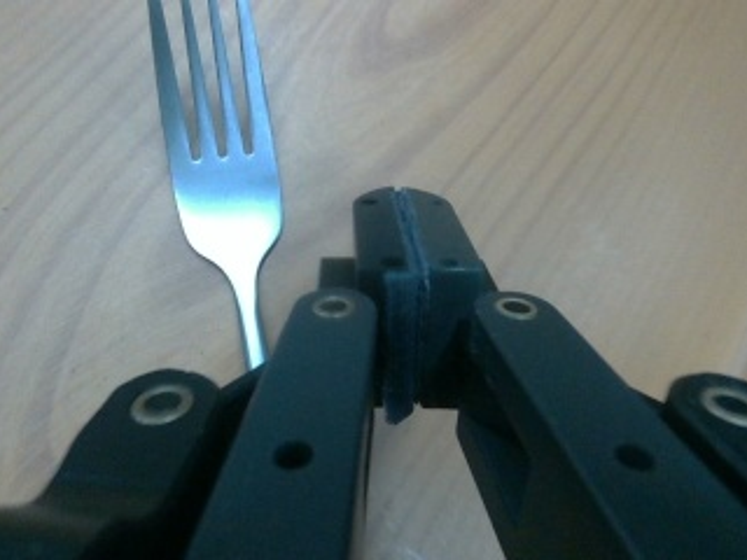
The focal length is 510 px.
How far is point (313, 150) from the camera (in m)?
0.123
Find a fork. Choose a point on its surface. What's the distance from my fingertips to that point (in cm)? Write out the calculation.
Where the fingertips would meet: at (384, 258), depth: about 10.8 cm
Fork: at (225, 180), depth: about 11.6 cm
Forward = object depth - fingertip depth = 11.6 - 10.8 = 0.8 cm
Right of the fingertips: about -3.6 cm
Down from the fingertips: about -1.8 cm
Total distance = sqrt(forward^2 + right^2 + down^2) = sqrt(0.8^2 + (-3.6)^2 + (-1.8)^2) = 4.1 cm
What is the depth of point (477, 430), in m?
0.083
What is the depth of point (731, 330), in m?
0.147
